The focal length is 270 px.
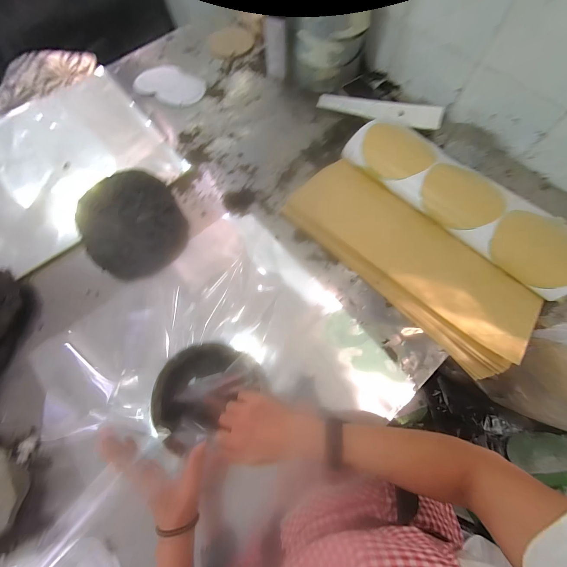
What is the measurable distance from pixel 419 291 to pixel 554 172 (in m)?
0.451

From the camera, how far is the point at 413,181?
545mm

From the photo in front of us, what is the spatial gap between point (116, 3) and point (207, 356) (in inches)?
74.12

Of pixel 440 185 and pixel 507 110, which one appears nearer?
pixel 440 185

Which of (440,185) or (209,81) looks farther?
(209,81)

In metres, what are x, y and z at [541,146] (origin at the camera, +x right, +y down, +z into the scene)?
(0.552, -0.295, 0.574)

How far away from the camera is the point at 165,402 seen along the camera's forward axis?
41.4 centimetres

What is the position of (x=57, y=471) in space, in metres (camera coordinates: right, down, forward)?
(-0.355, 0.294, 0.420)

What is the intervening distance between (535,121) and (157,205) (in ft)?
2.653

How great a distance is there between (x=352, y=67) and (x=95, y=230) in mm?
753

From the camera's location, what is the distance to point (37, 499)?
1.321 feet

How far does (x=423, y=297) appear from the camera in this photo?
466 millimetres

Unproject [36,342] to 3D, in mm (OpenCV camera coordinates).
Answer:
(-463, 111, 501)

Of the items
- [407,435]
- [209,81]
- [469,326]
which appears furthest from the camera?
[209,81]

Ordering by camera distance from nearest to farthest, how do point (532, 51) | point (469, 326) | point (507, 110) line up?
point (469, 326)
point (532, 51)
point (507, 110)

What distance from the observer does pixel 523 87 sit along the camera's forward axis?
1.766 feet

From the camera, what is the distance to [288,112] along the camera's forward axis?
0.703 meters

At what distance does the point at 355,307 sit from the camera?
0.499 m

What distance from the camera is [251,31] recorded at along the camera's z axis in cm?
81.3

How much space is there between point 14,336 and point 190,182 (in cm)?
45.2

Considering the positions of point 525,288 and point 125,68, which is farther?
point 125,68

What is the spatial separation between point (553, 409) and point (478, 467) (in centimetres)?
50.9

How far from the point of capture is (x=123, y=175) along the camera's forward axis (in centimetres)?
57.4
